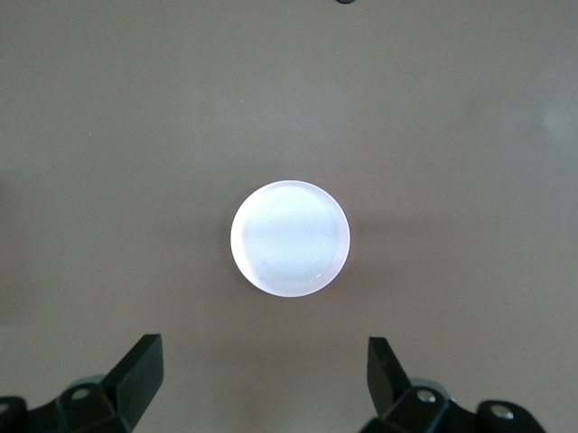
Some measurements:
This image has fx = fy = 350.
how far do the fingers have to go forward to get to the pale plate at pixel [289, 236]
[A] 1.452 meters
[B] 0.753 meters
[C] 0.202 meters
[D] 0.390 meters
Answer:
[D]
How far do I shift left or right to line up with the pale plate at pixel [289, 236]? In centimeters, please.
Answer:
1.2 centimeters right.
